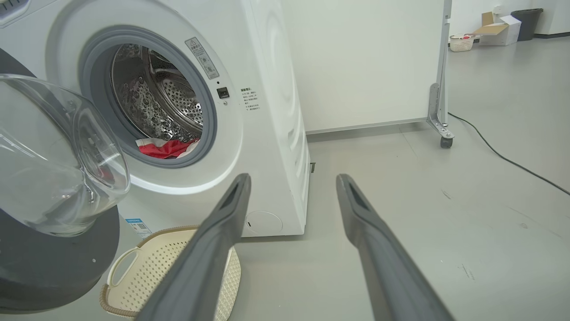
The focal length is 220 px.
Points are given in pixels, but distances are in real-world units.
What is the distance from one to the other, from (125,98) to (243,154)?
37.0 centimetres

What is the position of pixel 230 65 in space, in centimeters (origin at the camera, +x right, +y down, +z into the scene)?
(-9.9, -20.3, 39.7)

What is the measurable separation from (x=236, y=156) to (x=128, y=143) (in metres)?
0.30

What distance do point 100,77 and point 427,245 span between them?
0.82 meters

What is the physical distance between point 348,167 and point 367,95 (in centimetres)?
32.9

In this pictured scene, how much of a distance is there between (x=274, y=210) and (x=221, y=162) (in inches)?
7.16

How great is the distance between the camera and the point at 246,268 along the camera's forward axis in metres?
0.63

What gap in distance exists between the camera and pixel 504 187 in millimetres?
536

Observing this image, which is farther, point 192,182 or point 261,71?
point 192,182

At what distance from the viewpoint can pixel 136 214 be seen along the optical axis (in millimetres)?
667

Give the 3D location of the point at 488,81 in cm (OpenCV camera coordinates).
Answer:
(101.1, -47.4, 104.0)

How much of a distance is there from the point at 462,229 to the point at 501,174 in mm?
233

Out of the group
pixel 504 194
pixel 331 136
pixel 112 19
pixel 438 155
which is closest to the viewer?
pixel 112 19

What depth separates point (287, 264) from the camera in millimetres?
595

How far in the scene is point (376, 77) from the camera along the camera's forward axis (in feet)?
2.88

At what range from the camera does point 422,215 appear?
1.867 ft

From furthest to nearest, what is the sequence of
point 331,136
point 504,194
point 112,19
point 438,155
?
point 331,136, point 438,155, point 504,194, point 112,19

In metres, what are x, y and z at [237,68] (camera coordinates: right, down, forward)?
(-0.086, -0.199, 0.397)

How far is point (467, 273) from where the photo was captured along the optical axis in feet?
1.37

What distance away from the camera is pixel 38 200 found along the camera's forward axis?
27.8 centimetres

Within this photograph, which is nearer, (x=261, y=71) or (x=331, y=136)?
(x=261, y=71)

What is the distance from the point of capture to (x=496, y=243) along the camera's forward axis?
0.44 metres
